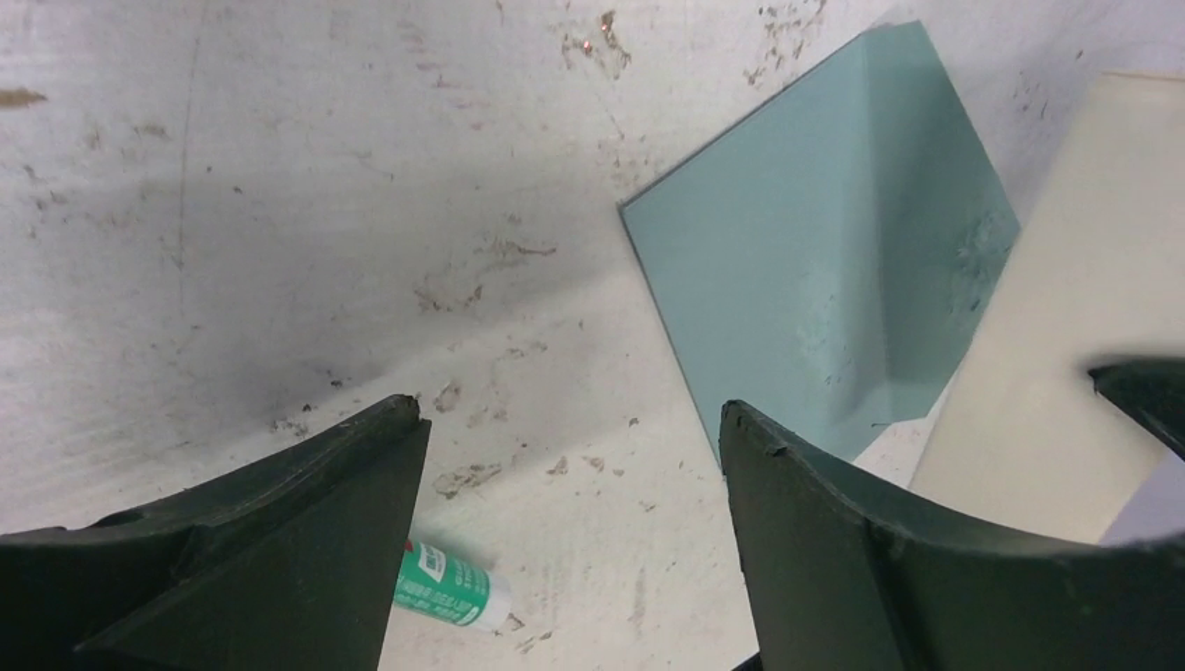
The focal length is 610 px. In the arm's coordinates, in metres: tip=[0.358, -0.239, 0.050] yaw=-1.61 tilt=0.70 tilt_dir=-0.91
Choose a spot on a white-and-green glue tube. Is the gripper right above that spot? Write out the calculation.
White-and-green glue tube: pixel (446, 587)
Going straight down, the gripper lands at: (499, 348)
Error right in the picture ≈ -0.029 m
Error up in the picture ≈ -0.069 m
Picture right, in the arm's axes = (cos(yaw), sin(yaw)) = (cos(-1.61), sin(-1.61)) = (-0.039, -0.999)
Picture up, in the arm's axes = (-sin(yaw), cos(yaw)) = (0.999, -0.039)
Move = error right × picture right + error up × picture up = -0.029 × (-0.039, -0.999) + (-0.069) × (0.999, -0.039) = (-0.068, 0.032) m
Goal = tip + move = (0.358, -0.239) + (-0.068, 0.032) = (0.290, -0.207) m
Length of the move = √((-0.068)² + 0.032²) = 0.075 m
Lined up (within 0.02 m)? 0.075 ≥ 0.02, so no
